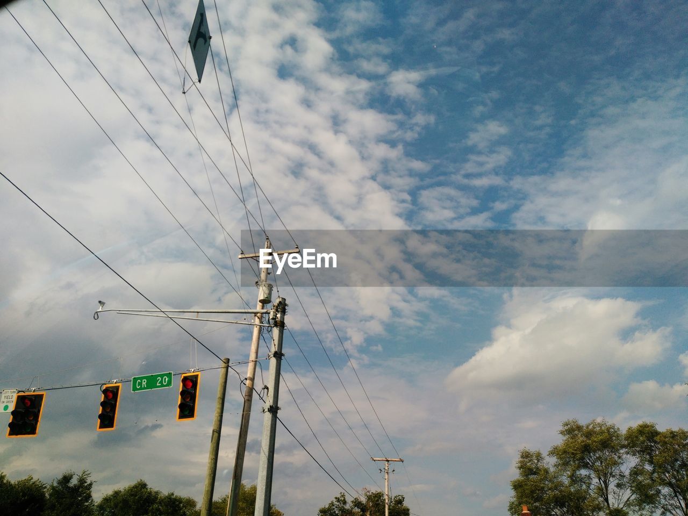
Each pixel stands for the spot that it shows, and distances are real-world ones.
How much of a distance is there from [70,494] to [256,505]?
187ft

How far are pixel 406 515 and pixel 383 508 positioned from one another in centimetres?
410

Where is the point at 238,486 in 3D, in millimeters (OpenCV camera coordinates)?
(-3585, 7803, 16188)

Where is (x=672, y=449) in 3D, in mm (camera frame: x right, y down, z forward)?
(30087, 17569, 43500)

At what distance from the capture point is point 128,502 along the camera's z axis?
60062mm

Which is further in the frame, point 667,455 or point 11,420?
point 667,455

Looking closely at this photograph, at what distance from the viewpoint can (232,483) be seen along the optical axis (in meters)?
15.6

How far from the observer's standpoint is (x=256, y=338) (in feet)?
60.3

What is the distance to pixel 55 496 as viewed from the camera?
55562mm

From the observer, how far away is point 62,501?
55.6 meters

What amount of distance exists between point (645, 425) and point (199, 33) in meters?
52.9

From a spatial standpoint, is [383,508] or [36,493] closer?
[36,493]

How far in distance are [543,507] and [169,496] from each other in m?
46.0

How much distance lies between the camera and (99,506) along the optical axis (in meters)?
61.9

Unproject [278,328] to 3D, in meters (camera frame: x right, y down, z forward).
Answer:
(-2.15, 2.31, 15.52)

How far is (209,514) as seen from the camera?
16.0m

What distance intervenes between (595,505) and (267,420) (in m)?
45.1

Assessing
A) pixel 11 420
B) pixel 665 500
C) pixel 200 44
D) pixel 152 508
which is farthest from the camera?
pixel 152 508

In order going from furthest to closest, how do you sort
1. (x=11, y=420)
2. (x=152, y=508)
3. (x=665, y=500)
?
(x=152, y=508) > (x=665, y=500) > (x=11, y=420)

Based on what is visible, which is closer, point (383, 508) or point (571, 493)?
point (571, 493)

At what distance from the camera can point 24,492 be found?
49.8m

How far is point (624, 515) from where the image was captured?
4450cm

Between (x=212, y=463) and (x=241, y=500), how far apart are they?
67.3 meters
